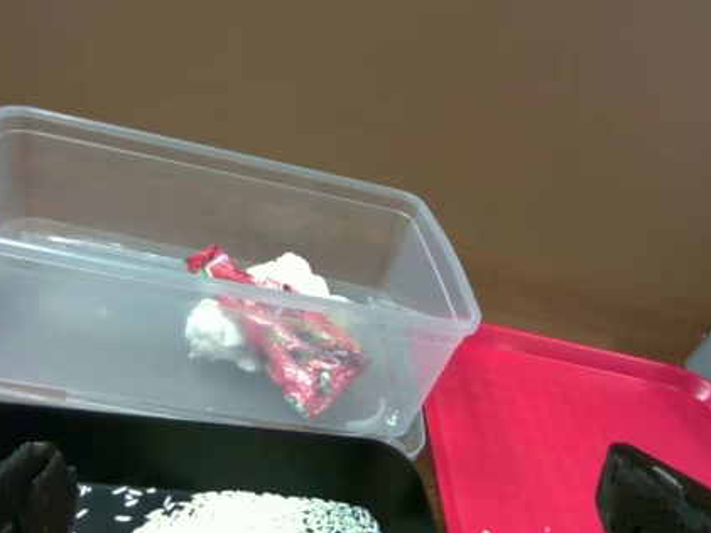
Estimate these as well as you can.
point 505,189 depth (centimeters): 62.4
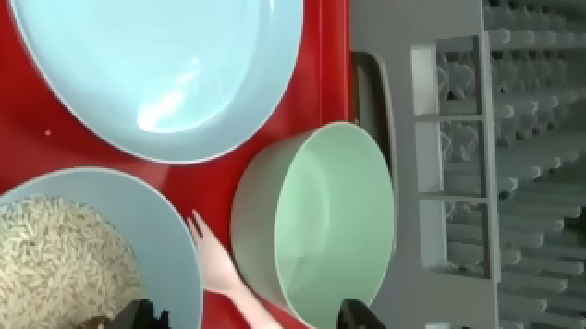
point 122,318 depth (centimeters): 8.5
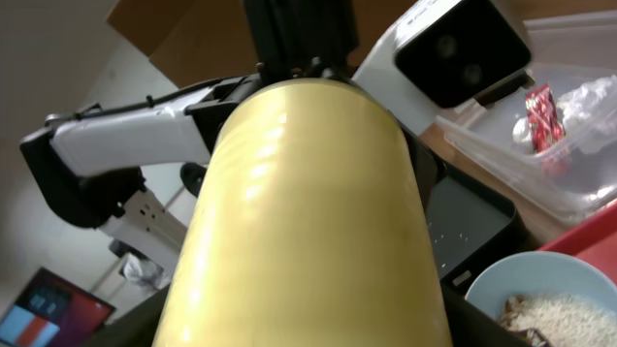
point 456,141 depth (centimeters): 52.1
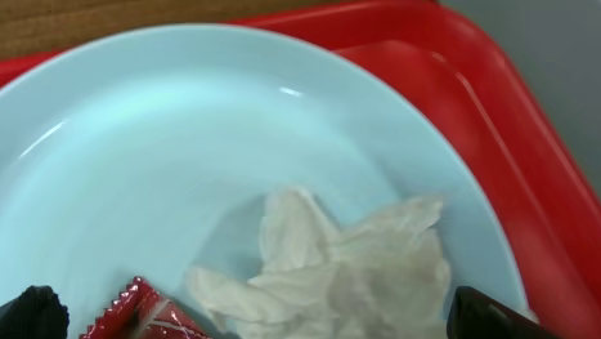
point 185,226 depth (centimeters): 13.5
